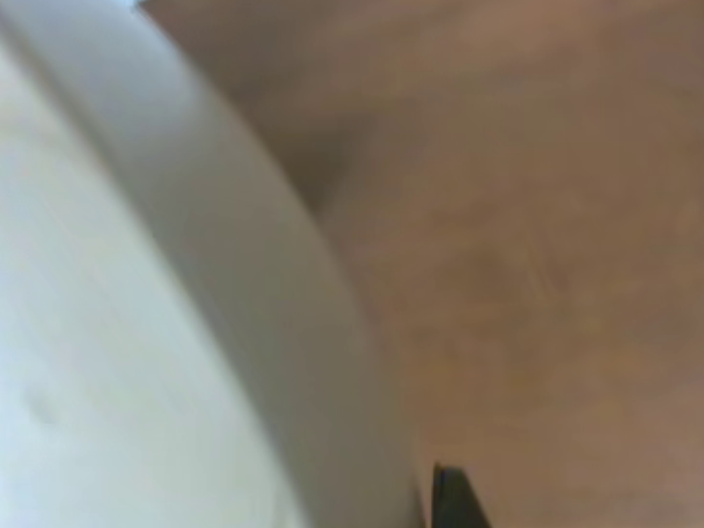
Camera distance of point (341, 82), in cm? Around 38.6 centimetres.
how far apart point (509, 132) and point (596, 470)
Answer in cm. Looks like 17.5 centimetres.
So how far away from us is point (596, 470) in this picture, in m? The depth is 0.284 metres.
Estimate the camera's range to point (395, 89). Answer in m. The camera is 0.367 metres from point (395, 89).
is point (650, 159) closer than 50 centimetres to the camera yes
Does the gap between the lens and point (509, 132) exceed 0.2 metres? yes
